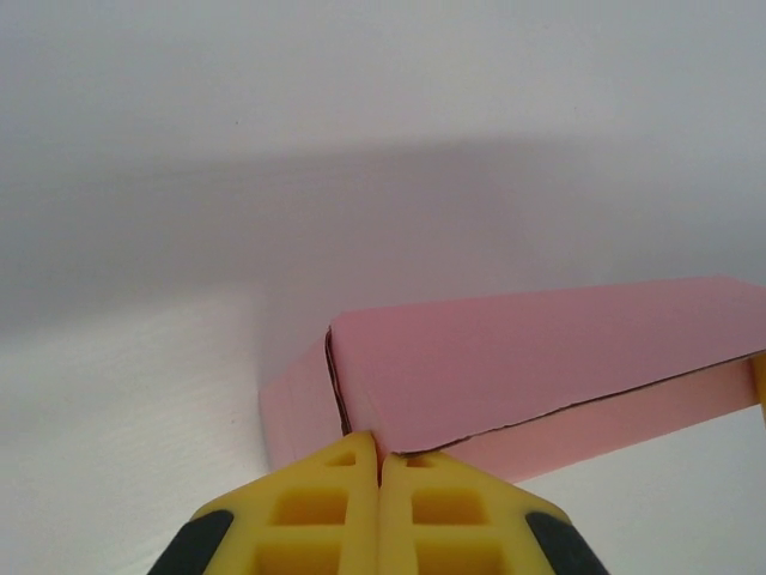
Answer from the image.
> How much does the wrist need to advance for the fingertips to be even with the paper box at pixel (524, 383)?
about 1.7 centimetres
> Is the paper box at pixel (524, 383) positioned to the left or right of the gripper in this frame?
right
